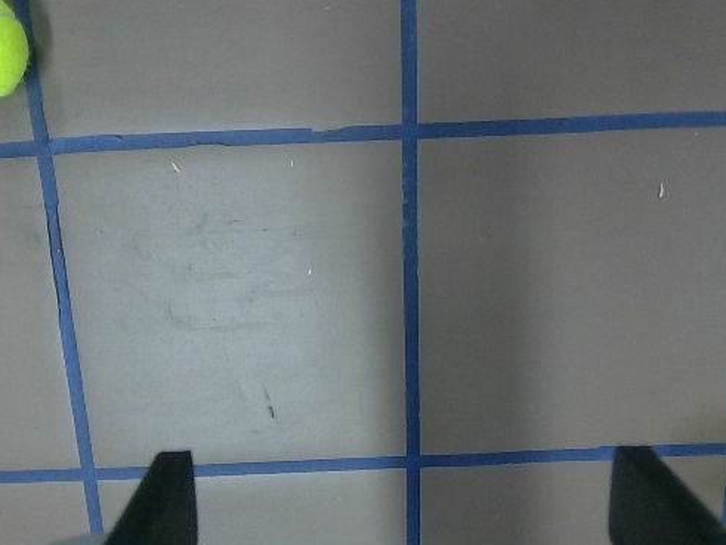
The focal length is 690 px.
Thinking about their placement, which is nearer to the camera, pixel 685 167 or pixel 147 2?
pixel 147 2

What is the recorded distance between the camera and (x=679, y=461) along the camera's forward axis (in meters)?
0.51

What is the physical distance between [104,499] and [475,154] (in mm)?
368

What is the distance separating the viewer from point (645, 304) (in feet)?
1.59

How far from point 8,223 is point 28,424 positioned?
147 millimetres

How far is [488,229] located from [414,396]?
13.0 cm

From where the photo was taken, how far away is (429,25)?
440 millimetres

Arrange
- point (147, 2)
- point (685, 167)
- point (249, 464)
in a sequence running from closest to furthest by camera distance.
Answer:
point (147, 2) → point (685, 167) → point (249, 464)

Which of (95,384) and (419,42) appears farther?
(95,384)

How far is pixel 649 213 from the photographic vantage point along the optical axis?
1.546 ft

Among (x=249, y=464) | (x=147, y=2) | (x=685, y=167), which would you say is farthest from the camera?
(x=249, y=464)

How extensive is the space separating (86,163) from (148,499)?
38.0 centimetres

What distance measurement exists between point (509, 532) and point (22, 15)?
49.2cm

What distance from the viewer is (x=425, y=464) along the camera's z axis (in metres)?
0.51

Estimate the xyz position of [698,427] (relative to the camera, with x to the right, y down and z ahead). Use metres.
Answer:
(0.247, 0.114, 0.508)

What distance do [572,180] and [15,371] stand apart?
0.41 metres

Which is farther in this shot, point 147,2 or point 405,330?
point 405,330

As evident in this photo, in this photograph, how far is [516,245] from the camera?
47.4cm

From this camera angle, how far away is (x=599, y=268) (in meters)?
0.48

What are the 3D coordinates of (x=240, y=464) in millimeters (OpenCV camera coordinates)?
(-91, 142, 506)

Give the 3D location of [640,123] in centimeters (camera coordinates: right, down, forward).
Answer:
(18.1, -9.7, 45.7)

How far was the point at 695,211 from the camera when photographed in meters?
0.47

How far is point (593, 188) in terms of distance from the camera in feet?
1.53
